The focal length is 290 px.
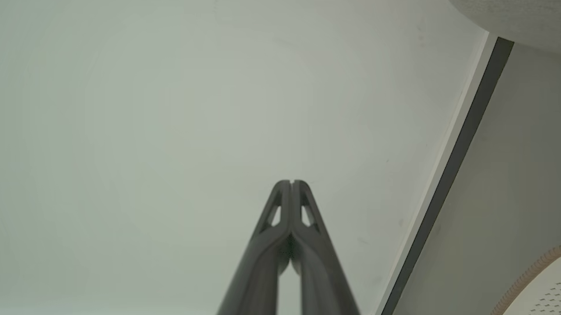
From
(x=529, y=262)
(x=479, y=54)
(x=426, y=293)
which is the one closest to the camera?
(x=529, y=262)

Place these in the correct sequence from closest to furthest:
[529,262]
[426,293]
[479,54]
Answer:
[529,262]
[479,54]
[426,293]

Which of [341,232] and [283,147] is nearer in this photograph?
[283,147]

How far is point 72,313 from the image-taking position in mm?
931

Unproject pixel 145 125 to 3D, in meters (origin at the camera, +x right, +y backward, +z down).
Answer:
(-0.298, -0.638, -0.070)

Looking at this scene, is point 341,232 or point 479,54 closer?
point 479,54

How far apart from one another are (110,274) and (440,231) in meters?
0.979

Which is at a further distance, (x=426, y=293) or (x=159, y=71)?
(x=426, y=293)

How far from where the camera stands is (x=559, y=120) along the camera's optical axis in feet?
1.499

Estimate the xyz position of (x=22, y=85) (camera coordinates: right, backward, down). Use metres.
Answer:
(-0.521, -0.584, -0.146)

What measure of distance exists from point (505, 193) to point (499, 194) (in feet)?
0.049

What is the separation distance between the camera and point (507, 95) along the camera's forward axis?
1.889 feet

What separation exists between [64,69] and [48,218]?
0.416m

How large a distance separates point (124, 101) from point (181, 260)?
1.573 ft

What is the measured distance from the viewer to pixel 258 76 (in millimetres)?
594

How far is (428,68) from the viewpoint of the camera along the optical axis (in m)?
0.589

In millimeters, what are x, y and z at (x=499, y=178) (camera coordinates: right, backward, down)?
(473, -579, 45)

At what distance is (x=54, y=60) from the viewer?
56.5 cm

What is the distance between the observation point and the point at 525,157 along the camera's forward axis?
51.9cm

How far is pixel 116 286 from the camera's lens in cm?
87.7

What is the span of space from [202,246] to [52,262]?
1.444 feet

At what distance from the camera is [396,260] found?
2.832ft

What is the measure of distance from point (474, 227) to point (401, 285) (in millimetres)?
382
